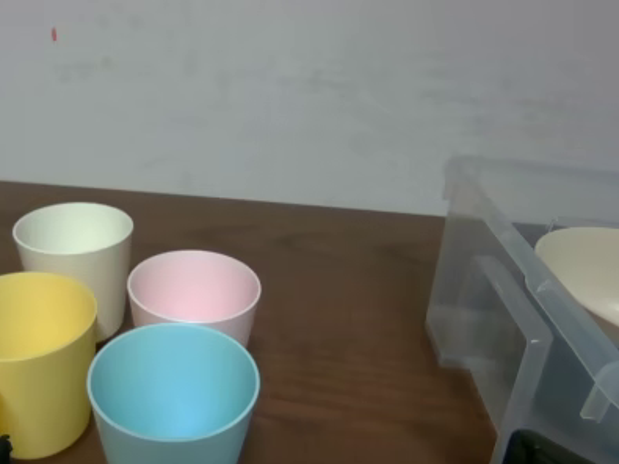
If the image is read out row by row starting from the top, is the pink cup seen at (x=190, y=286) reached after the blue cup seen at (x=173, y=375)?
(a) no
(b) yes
(a)
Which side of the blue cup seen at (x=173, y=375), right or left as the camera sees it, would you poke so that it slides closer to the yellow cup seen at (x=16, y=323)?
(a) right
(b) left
(a)
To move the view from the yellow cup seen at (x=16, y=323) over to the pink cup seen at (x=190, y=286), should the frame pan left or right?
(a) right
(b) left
(a)
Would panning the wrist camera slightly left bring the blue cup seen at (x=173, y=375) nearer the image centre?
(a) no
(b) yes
(b)
